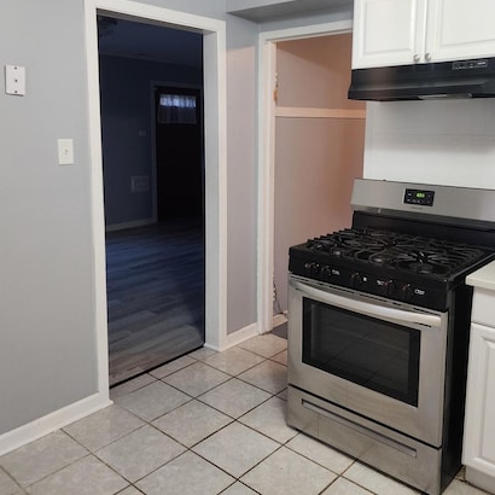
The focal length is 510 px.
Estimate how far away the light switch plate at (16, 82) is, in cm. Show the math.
Edges: (15, 65), (15, 95)
True span ≈ 12.7 cm
Span in pixels = 95 − 65 = 30 px
Depth = focal length × true span ÷ span in pixels = 510 × 12.7 ÷ 30 = 215.9 cm
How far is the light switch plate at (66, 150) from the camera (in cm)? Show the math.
Edges: (65, 138), (65, 165)
True span ≈ 12.2 cm
Span in pixels = 165 − 138 = 27 px
Depth = focal length × true span ÷ span in pixels = 510 × 12.2 ÷ 27 = 230.4 cm
